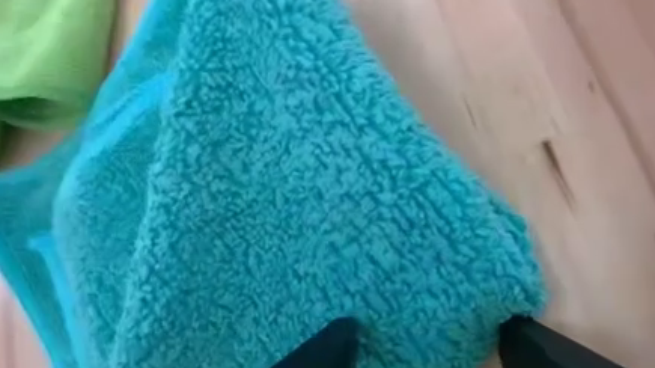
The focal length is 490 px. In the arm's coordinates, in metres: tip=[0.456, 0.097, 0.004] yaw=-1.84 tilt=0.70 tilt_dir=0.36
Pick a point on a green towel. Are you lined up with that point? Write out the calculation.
Green towel: at (0, 35)
Where the gripper would land if lowered straight down: (426, 337)
Offset right in the picture: about -0.168 m
Offset up in the picture: about 0.120 m
Picture right, in the arm's axes = (cos(yaw), sin(yaw)) = (cos(-1.84), sin(-1.84)) = (-0.266, -0.964)
Picture up, in the arm's axes = (-sin(yaw), cos(yaw)) = (0.964, -0.266)
Move = offset right * picture right + offset up * picture up = -0.168 * (-0.266, -0.964) + 0.120 * (0.964, -0.266) = (0.160, 0.130) m
New position = tip + move = (0.456, 0.097) + (0.160, 0.130) = (0.616, 0.227) m
Length of the move = sqrt(0.160^2 + 0.130^2) = 0.206 m
Lined up (within 0.02 m)? 0.206 >= 0.02, so no
